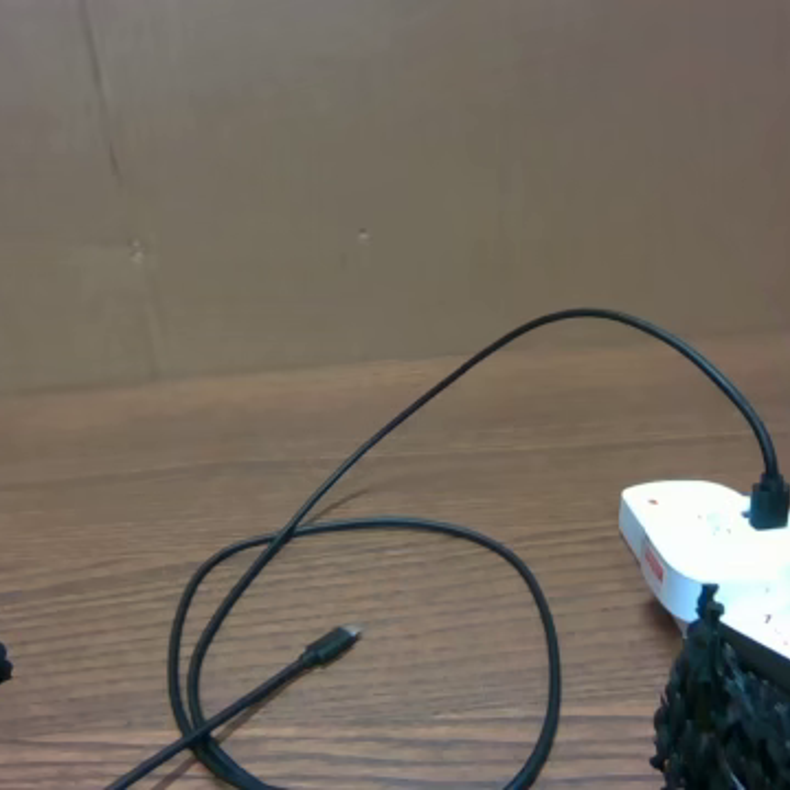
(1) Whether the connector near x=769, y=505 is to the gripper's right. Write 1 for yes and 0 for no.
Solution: 1
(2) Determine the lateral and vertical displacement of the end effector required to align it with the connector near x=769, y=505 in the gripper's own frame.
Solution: Shift 17.9 centimeters to the right and 9.2 centimeters down.
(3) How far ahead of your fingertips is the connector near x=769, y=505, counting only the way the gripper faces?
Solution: 17.4 centimeters ahead.
